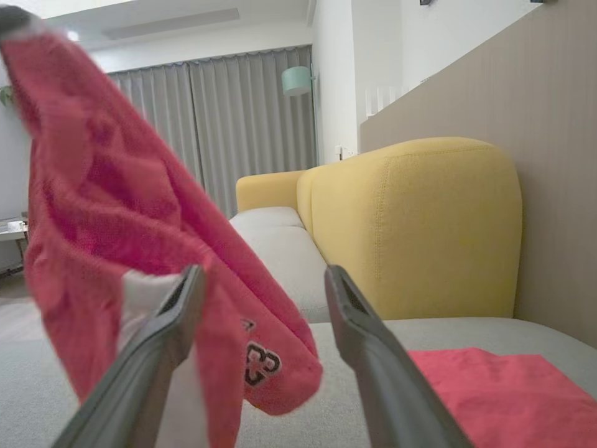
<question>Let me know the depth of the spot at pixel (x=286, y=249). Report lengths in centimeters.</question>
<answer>Roughly 117.2 cm from the viewpoint.</answer>
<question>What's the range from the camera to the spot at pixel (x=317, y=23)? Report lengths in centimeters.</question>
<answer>The spot at pixel (x=317, y=23) sits about 318.5 cm away.</answer>
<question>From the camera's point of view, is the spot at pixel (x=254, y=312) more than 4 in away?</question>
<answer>Yes.</answer>
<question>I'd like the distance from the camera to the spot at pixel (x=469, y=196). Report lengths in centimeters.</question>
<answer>That's 62.0 cm.</answer>
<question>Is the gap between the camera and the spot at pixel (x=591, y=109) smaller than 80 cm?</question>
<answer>Yes.</answer>
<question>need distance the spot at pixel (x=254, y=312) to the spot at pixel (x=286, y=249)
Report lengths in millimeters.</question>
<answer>About 1037 mm.</answer>
